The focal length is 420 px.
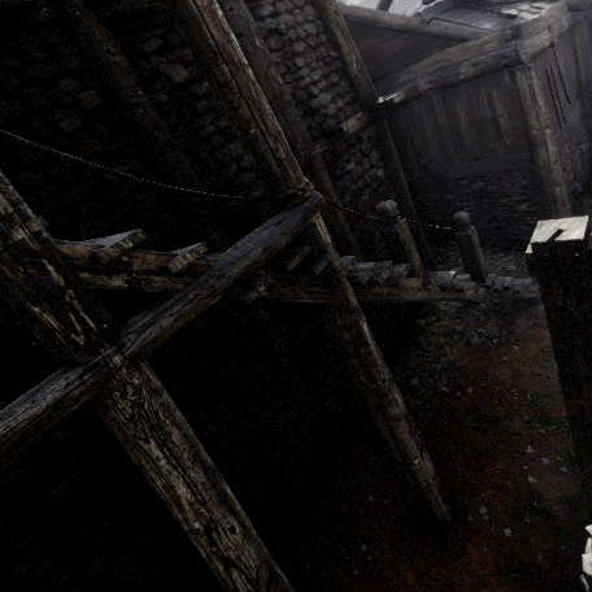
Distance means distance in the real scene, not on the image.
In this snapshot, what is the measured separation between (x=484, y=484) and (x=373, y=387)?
119 inches

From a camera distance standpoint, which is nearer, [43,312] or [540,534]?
[43,312]

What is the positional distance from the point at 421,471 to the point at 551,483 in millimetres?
2135

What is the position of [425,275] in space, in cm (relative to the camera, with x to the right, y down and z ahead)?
(183, -30, 582)

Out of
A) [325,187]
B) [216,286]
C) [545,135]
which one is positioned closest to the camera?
[216,286]

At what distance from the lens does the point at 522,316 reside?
9.00 m

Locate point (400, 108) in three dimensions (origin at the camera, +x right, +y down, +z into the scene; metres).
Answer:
(2.95, -5.31, 11.25)

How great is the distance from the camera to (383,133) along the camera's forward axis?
8.62 m

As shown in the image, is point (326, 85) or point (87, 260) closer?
point (87, 260)

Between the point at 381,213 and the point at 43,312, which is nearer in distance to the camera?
the point at 43,312

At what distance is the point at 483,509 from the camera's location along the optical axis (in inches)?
242

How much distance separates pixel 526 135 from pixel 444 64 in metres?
2.69

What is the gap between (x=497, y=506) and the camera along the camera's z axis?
6122 mm

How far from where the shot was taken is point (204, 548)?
347cm

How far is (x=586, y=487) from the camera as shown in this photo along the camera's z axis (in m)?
3.54

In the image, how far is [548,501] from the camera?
19.3 ft

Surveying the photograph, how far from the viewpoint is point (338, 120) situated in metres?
7.82

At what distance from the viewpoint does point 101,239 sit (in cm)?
339

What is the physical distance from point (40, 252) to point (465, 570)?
6202mm

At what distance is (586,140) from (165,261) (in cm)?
1442

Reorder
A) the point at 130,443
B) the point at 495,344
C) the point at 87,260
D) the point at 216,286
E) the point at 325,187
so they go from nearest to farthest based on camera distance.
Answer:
the point at 87,260 → the point at 130,443 → the point at 216,286 → the point at 325,187 → the point at 495,344

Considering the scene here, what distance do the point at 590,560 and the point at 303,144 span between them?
648 centimetres

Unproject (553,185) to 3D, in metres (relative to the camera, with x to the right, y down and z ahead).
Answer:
(6.22, -2.70, 9.63)
